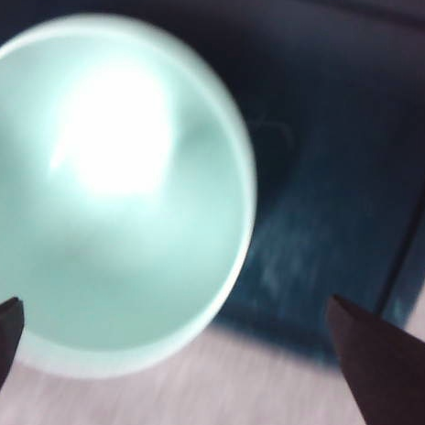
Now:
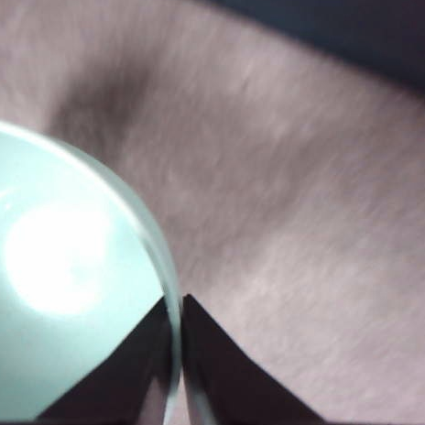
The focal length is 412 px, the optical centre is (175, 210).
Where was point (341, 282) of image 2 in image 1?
out of view
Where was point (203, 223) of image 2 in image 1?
out of view
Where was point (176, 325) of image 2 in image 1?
moved
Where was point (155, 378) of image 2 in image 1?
on the gripper
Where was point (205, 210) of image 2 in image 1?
out of view
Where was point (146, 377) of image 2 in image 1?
on the gripper
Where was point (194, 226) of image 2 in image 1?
out of view
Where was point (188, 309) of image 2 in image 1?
on the gripper
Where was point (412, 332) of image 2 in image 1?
out of view
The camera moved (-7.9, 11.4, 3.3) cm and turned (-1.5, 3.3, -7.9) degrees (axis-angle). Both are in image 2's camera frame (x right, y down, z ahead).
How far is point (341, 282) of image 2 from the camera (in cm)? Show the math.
In image 1: out of view, so can't triangulate
Estimated depth ~ 19.4 cm
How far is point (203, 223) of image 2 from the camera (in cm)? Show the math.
In image 1: out of view, so can't triangulate
Estimated depth ~ 19.8 cm
